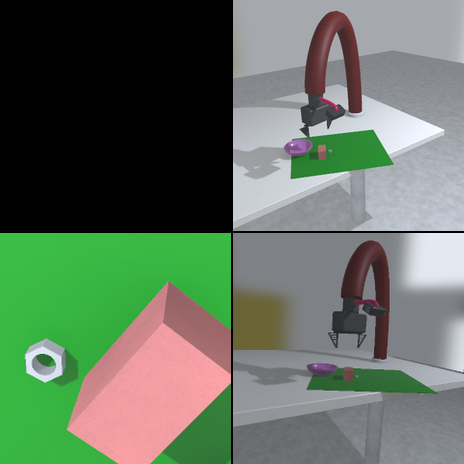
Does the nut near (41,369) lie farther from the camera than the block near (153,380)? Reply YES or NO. YES
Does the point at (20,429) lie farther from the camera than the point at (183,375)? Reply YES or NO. YES
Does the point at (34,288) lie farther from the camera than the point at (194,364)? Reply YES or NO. YES
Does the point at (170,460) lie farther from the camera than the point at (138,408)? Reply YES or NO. YES
